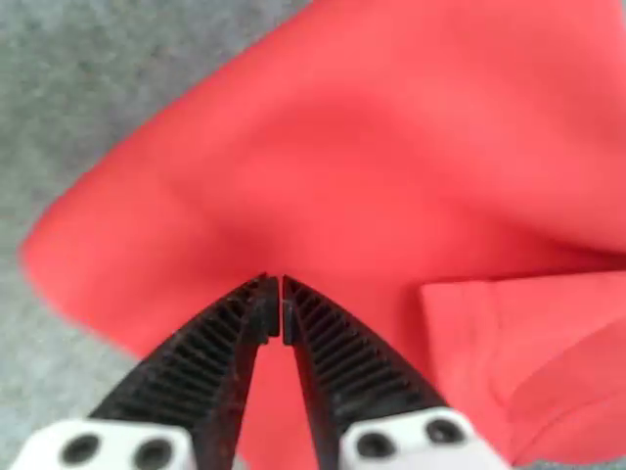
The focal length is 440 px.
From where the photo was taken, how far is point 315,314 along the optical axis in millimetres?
116

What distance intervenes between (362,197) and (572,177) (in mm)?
62

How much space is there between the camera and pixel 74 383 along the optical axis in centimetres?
18.6

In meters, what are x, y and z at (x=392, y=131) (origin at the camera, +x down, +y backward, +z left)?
(-0.028, -0.125, -0.024)

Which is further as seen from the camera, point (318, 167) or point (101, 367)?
point (101, 367)

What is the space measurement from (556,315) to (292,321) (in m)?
0.088

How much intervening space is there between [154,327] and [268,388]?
53mm

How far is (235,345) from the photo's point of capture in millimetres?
102

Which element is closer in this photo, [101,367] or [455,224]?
[455,224]

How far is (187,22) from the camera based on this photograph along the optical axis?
118mm

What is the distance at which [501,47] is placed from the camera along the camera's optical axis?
117 mm

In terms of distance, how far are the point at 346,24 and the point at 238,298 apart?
76 mm

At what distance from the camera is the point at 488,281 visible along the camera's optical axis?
0.148 metres

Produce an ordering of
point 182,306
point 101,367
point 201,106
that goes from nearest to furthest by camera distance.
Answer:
point 201,106, point 182,306, point 101,367

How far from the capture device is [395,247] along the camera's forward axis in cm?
14.3

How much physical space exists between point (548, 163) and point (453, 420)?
3.44 inches

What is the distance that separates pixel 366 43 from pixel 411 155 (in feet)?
0.109

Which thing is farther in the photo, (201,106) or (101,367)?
(101,367)

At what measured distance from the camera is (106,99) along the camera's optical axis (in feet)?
0.423

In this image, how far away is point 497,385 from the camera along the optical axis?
156 millimetres

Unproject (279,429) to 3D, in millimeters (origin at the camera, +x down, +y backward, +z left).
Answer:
(82, -184, 12)

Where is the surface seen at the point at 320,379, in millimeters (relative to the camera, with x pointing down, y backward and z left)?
(31, -91, -2)

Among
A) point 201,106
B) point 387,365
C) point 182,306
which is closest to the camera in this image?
point 387,365
